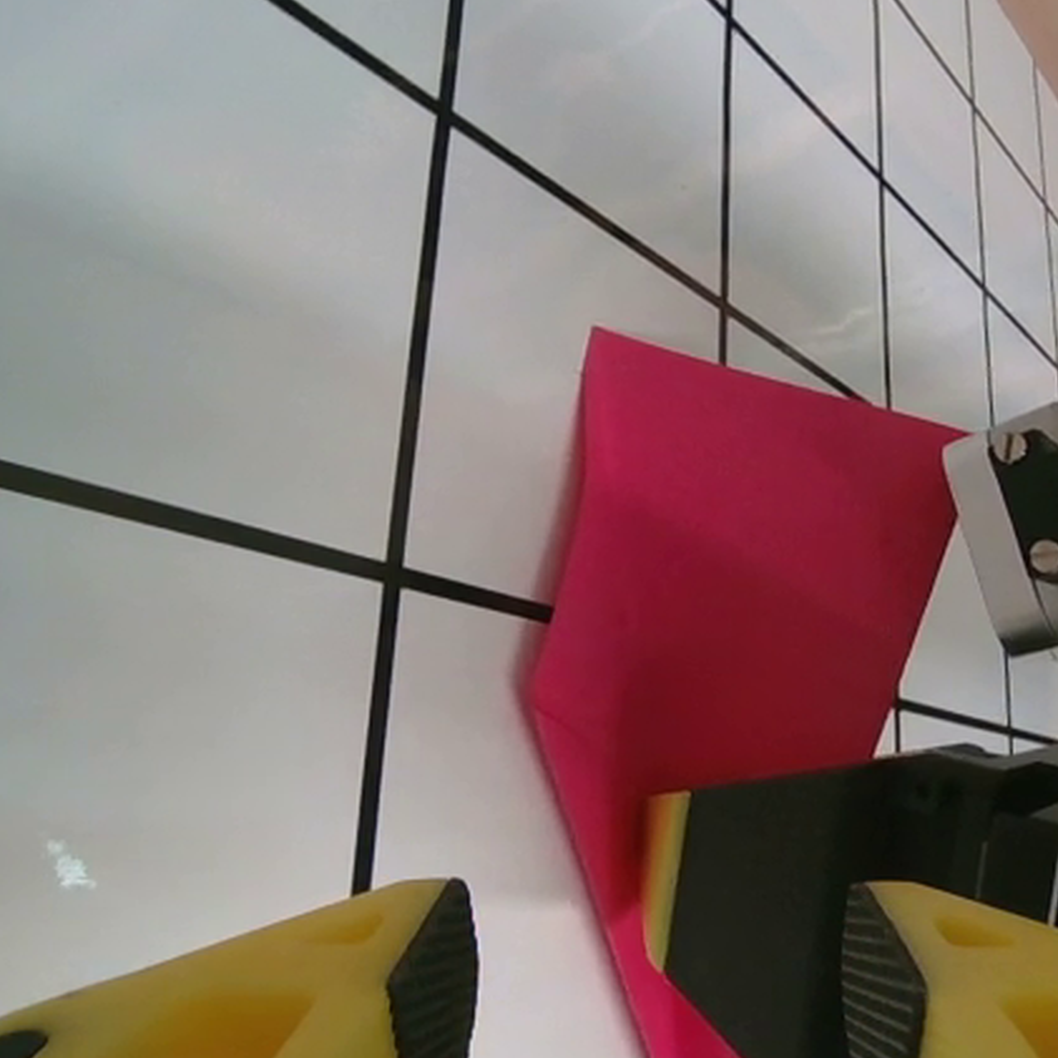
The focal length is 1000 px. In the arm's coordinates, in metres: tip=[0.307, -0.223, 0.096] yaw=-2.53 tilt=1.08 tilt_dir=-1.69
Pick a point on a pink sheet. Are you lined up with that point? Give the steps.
Pink sheet: pixel (682, 694)
Spot straight below the gripper: (200, 888)
Gap right in the picture ~ 0.095 m
Gap up in the picture ~ 0.037 m
Picture right, in the arm's axes = (cos(yaw), sin(yaw)) = (cos(-2.53), sin(-2.53)) = (-0.819, -0.574)
Picture up, in the arm's axes = (-sin(yaw), cos(yaw)) = (0.574, -0.819)
Move = gap right * picture right + gap up * picture up = 0.095 * (-0.819, -0.574) + 0.037 * (0.574, -0.819) = (-0.057, -0.085) m
New position = tip + move = (0.307, -0.223) + (-0.057, -0.085) = (0.250, -0.308) m
Length of the move = sqrt((-0.057)**2 + (-0.085)**2) = 0.102 m
Lined up (within 0.02 m)? 0.102 >= 0.02, so no
